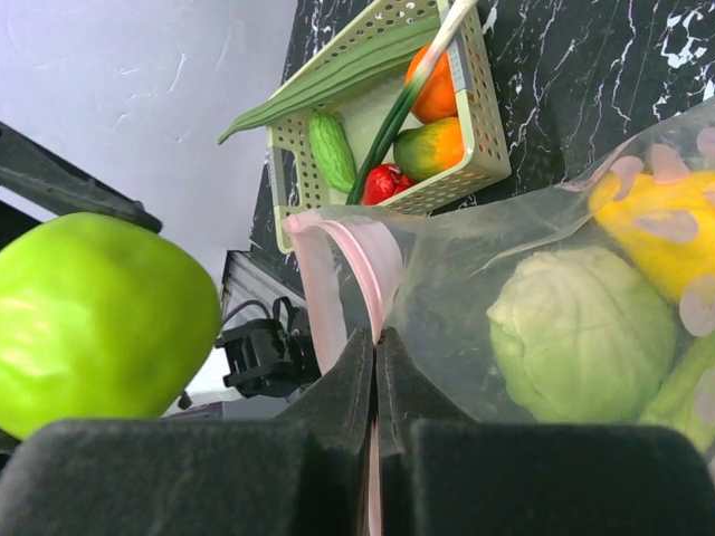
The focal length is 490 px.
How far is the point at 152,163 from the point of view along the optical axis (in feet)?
2.421

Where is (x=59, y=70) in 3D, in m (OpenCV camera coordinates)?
(-0.379, -0.251, 0.634)

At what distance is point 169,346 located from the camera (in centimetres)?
15.1

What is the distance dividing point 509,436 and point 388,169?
48.7 cm

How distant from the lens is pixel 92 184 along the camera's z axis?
185 millimetres

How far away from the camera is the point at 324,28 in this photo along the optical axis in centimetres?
68.9

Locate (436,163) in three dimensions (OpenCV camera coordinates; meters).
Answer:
(0.074, -0.097, 0.450)

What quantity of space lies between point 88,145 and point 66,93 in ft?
0.229

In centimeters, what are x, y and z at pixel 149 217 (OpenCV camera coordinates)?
(-7.5, -1.8, 17.9)

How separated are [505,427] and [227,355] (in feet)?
1.772

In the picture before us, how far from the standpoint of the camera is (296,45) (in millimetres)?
742

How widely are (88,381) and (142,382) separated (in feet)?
0.046

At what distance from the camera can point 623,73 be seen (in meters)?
0.377

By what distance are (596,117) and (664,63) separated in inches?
2.35

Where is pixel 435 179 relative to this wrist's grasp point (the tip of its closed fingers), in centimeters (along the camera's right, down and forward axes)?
(6.2, -9.7, 26.6)

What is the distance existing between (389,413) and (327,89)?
525 millimetres

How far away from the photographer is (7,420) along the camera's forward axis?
142 millimetres

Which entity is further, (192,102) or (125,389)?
(192,102)

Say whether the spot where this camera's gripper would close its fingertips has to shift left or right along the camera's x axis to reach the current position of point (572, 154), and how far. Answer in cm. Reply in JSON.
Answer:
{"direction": "right", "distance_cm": 17.9}

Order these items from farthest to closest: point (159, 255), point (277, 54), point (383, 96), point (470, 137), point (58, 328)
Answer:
1. point (277, 54)
2. point (383, 96)
3. point (470, 137)
4. point (159, 255)
5. point (58, 328)

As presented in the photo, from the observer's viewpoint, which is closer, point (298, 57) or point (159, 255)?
point (159, 255)

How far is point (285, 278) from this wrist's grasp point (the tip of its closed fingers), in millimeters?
610

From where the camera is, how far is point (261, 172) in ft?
2.770

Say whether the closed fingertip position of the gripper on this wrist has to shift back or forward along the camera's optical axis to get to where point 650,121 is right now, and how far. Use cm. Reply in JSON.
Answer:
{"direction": "forward", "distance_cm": 21.1}

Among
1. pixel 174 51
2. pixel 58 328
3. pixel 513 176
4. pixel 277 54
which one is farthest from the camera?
pixel 277 54

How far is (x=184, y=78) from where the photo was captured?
723 millimetres

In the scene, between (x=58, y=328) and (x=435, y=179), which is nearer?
(x=58, y=328)
